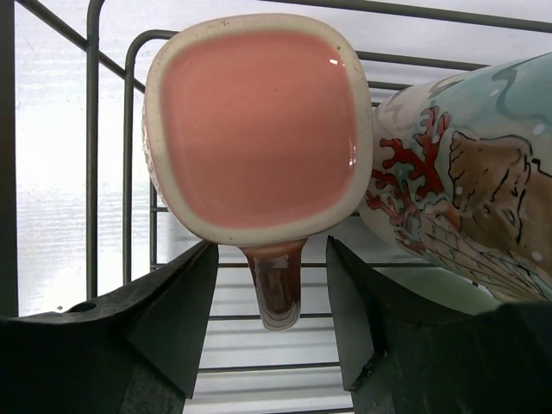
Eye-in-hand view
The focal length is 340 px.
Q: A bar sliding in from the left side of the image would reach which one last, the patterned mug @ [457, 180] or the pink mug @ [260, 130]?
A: the patterned mug
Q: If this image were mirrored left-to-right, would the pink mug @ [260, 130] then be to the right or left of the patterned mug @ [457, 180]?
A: right
